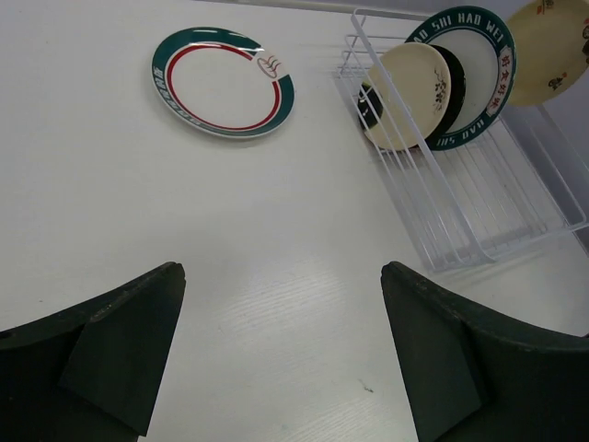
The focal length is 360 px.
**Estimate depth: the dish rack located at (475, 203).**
approximately 60.2 cm

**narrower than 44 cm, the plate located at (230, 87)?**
yep

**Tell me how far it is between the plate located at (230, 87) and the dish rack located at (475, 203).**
approximately 43.5 cm

